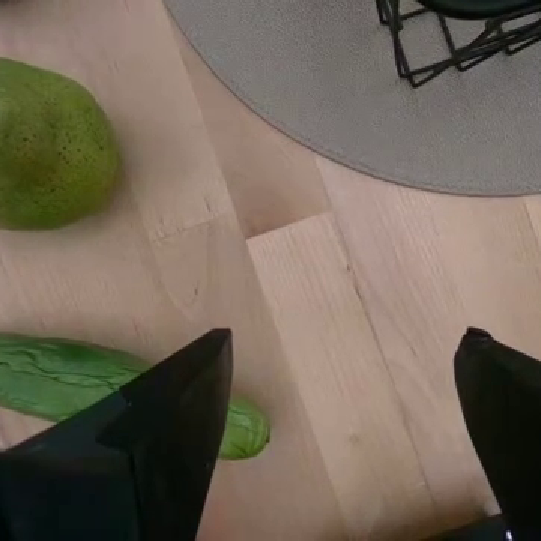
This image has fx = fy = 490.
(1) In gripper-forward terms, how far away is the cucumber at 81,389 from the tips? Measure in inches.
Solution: Approximately 3.2 inches.
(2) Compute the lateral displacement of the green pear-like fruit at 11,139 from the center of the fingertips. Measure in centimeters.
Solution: Left by 11.3 centimeters.
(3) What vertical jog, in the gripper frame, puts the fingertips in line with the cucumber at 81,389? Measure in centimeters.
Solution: Down by 6.4 centimeters.
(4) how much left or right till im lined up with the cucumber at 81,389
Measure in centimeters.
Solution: Left by 10.2 centimeters.
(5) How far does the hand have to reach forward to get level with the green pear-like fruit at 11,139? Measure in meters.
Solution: Approximately 0.083 meters.
